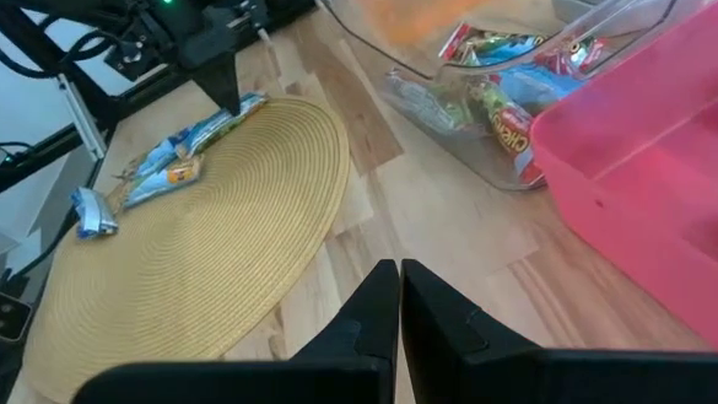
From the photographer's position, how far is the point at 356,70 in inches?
18.43

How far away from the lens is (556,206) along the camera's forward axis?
245mm

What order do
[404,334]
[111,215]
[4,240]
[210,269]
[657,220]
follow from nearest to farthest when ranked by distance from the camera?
[404,334]
[657,220]
[210,269]
[111,215]
[4,240]

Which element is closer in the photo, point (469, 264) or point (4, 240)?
point (469, 264)

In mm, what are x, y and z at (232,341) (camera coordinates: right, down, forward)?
(-89, 99, 280)

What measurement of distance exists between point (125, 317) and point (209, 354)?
11.7 cm

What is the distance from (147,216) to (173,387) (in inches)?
18.21

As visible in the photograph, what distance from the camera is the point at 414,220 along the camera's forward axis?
0.29 m

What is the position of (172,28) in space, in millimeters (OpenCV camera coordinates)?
(-179, -166, 381)

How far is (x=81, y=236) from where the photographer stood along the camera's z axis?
0.44 meters

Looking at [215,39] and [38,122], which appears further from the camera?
[38,122]

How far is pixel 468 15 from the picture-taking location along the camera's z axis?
44.0cm

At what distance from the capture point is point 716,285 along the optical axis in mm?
136

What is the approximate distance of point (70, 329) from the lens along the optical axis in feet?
1.20

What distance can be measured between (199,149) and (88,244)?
165 mm

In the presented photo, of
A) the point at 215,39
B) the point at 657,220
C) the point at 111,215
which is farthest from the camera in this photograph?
the point at 111,215

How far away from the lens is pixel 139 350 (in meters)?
0.31

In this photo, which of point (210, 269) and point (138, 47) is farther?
point (138, 47)

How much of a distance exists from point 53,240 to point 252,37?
427 millimetres

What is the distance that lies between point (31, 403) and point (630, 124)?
0.49 metres

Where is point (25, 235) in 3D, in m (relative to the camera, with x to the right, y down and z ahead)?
(-2.094, 0.208, 2.475)

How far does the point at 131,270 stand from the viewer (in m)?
0.39

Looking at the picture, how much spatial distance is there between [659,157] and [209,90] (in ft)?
1.36
